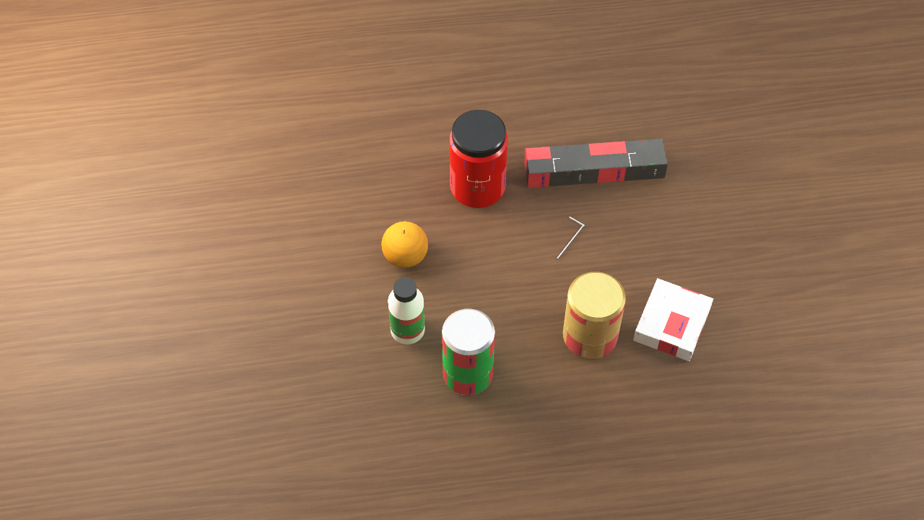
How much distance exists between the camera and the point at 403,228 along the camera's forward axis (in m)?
1.94

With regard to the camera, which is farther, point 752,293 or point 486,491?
point 752,293

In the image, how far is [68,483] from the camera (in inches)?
71.14

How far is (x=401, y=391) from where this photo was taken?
187.5 centimetres

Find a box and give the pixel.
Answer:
[595, 162]

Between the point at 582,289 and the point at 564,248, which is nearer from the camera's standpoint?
the point at 582,289

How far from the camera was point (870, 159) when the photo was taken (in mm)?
2069

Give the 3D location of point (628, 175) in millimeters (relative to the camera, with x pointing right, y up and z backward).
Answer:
(238, 120, -2038)

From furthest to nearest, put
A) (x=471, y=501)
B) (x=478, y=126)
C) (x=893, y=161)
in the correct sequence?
1. (x=893, y=161)
2. (x=478, y=126)
3. (x=471, y=501)

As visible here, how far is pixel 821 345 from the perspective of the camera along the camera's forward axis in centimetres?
191.1

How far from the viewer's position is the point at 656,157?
2027 mm

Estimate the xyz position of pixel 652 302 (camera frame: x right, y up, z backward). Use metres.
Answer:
(0.256, -0.057, -1.913)

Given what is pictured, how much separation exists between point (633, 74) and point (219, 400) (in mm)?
791

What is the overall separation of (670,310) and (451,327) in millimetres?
316

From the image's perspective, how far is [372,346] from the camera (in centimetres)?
190.9

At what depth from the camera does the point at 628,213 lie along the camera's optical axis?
6.628 feet

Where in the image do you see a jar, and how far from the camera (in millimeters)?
[478,158], 1922 millimeters

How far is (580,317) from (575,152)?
31.5cm

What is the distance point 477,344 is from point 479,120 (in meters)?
0.34
